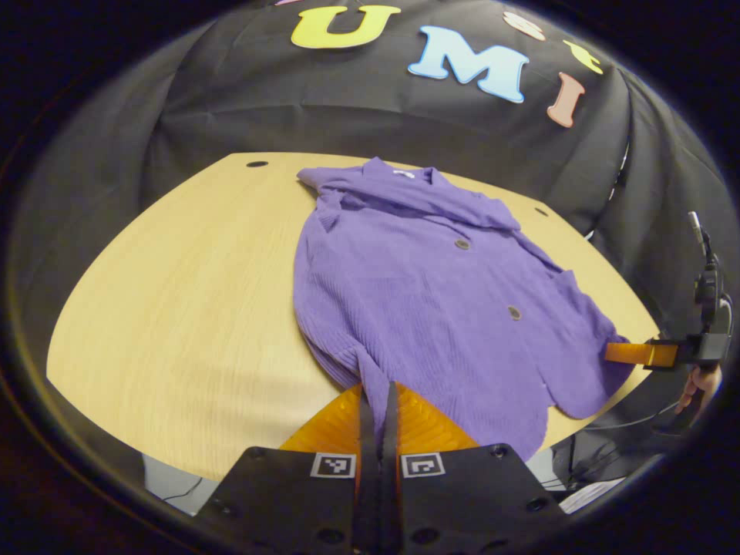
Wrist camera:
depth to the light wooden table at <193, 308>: 19.3 cm
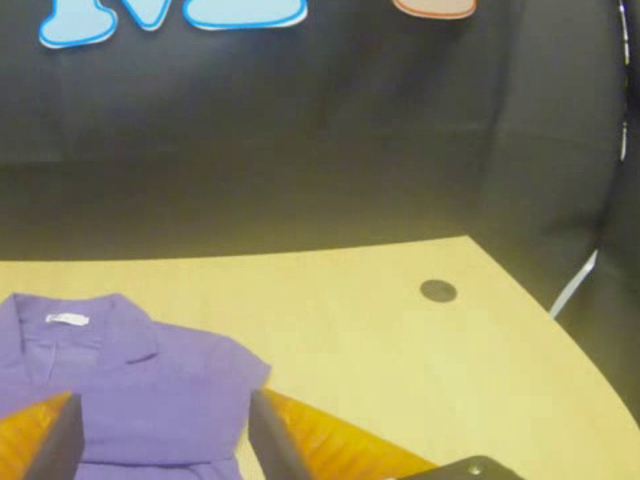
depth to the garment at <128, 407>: 33.7 cm
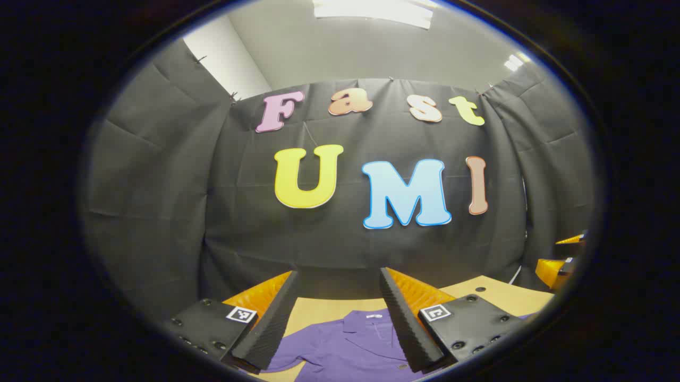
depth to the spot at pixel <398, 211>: 67.6 cm
